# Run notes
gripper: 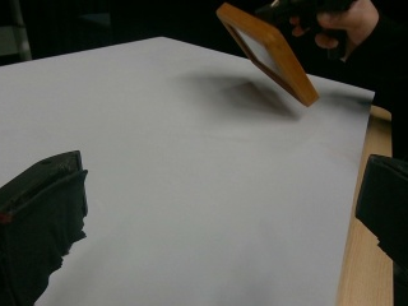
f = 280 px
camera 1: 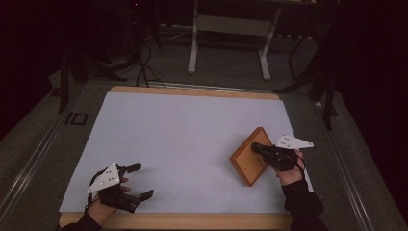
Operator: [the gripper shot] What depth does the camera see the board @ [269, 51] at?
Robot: 33.3 cm
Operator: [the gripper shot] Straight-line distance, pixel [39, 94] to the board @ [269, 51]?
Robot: 29.4 cm
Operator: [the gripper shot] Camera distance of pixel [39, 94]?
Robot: 34.7 cm
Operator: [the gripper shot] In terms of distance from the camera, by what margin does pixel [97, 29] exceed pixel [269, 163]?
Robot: 135.6 cm
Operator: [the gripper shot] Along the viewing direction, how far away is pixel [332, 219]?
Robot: 22.7 cm
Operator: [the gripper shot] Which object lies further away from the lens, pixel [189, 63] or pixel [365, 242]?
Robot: pixel [189, 63]
